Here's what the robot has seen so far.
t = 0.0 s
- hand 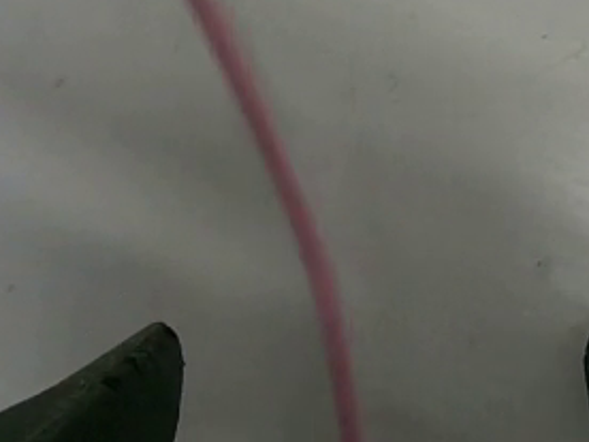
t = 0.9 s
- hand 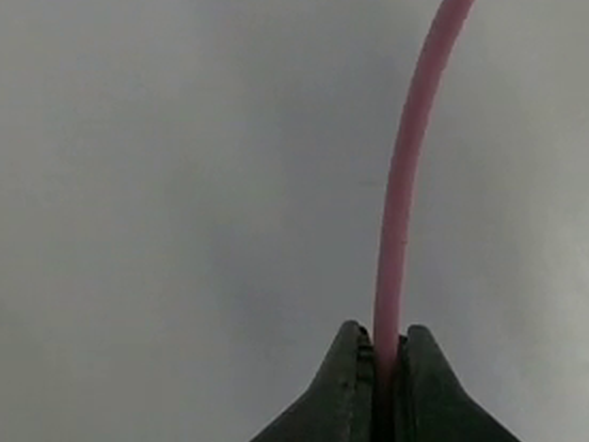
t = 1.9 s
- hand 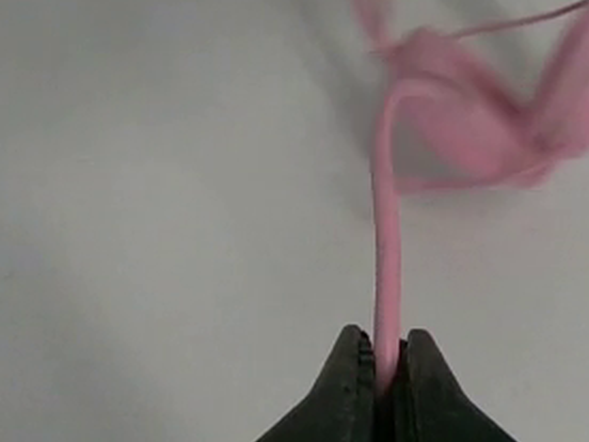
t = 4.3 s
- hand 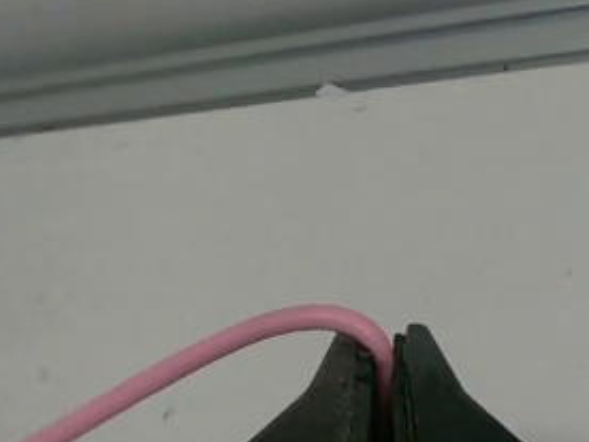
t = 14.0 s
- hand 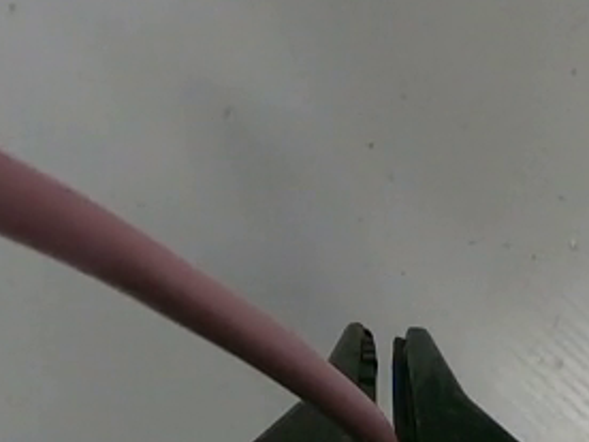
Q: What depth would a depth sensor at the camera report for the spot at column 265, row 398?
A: Roughly 0.284 meters
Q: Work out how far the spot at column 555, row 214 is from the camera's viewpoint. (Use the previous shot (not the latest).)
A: Roughly 0.400 meters
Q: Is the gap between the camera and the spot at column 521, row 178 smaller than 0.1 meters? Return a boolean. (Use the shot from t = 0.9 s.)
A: False
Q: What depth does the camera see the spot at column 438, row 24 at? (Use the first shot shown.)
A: Roughly 0.156 meters
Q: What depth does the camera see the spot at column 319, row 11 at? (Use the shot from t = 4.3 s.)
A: Roughly 0.534 meters
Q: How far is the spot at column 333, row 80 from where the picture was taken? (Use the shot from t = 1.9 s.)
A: Roughly 0.588 meters
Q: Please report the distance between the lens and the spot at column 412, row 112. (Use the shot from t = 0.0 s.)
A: Roughly 0.158 meters
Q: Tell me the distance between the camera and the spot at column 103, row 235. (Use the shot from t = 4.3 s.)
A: Roughly 0.513 meters
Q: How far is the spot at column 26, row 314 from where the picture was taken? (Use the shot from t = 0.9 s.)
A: Roughly 0.256 meters
